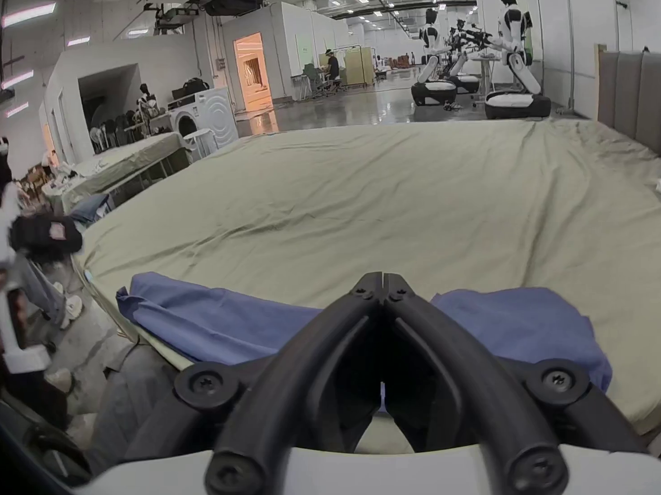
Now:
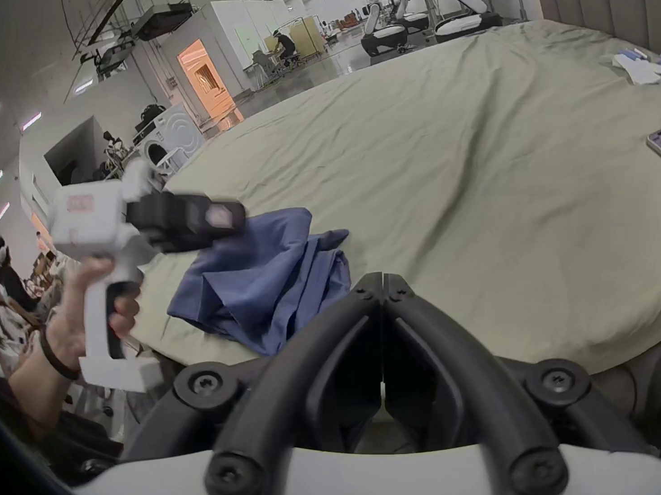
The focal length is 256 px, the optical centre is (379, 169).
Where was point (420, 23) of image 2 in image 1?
[471, 85]
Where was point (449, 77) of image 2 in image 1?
[510, 163]
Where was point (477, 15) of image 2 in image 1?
[529, 95]
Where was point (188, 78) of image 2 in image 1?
[237, 65]
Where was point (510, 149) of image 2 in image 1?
[564, 258]
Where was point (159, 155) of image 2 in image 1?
[188, 129]
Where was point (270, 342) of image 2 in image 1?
hidden
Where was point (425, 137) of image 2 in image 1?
[488, 224]
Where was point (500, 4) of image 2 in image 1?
[551, 88]
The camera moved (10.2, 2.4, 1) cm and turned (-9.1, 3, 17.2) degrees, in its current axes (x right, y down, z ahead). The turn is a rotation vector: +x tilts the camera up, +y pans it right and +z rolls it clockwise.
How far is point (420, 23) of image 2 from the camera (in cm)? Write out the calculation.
In image 1: (471, 85)
Lens distortion: too large to triangulate
Depth by eye ≈ 442.4 cm
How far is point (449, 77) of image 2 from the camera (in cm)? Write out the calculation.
In image 1: (510, 163)
Lens distortion: too large to triangulate
Depth by eye ≈ 62.3 cm
